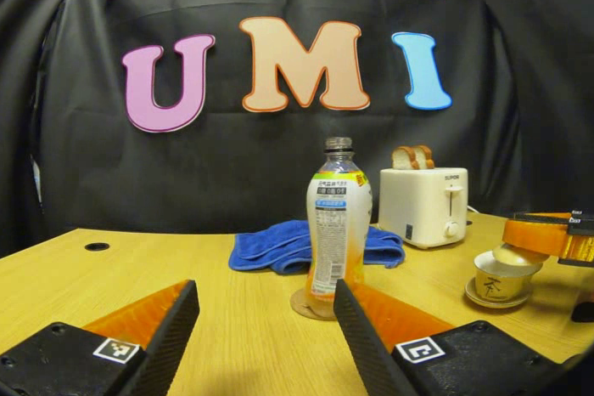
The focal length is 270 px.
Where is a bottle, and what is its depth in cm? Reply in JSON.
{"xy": [339, 191], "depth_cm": 24.5}
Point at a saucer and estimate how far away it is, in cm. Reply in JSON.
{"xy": [478, 299], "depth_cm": 21.3}
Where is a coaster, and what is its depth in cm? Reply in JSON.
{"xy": [297, 299], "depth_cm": 30.4}
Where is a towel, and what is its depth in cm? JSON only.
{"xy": [274, 248], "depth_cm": 45.8}
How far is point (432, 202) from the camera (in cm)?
46.2
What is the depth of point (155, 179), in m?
0.809
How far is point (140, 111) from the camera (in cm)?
79.9
